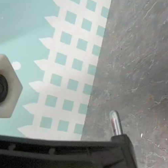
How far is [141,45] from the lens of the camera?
431mm

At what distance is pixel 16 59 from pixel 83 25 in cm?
21.4

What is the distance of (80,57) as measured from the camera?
73.2cm

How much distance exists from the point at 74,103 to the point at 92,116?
5.32 inches

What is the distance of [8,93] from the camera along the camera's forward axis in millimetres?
169

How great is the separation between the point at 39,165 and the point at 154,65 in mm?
310

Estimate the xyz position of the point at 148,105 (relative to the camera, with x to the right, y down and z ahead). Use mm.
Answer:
(107, 33, 356)

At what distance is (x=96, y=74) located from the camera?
2.109 ft

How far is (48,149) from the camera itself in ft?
0.319

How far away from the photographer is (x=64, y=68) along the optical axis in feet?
2.354

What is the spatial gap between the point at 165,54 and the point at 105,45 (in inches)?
11.78

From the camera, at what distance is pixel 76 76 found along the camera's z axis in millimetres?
727

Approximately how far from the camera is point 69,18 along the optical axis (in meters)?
0.728

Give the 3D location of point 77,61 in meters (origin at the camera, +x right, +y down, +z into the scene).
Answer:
(-0.013, -0.063, 0.728)

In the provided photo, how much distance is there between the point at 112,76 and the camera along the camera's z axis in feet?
1.736

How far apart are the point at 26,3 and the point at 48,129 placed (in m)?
0.331

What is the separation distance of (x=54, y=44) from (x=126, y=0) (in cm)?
25.0

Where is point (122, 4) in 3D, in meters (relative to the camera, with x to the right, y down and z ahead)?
(0.102, -0.187, 0.584)
